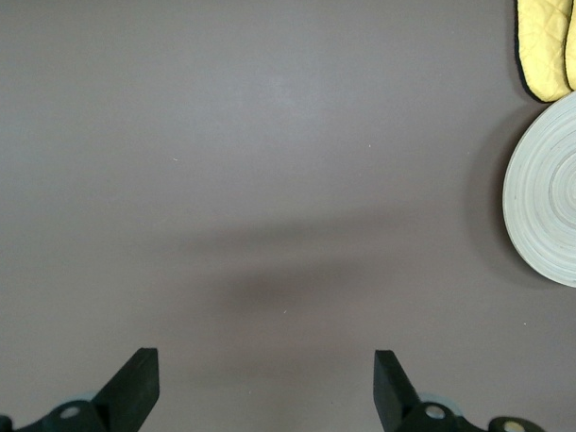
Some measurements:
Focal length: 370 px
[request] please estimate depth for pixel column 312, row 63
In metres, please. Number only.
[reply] 0.509
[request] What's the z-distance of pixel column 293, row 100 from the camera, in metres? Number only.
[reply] 0.516
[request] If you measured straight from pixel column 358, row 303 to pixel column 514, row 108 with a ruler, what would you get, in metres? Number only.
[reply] 0.368
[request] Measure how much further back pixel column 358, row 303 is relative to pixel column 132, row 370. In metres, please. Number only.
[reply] 0.438
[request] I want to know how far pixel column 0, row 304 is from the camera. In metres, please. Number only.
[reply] 0.559
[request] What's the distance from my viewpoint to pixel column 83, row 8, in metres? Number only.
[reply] 0.492
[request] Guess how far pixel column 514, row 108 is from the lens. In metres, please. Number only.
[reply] 0.525
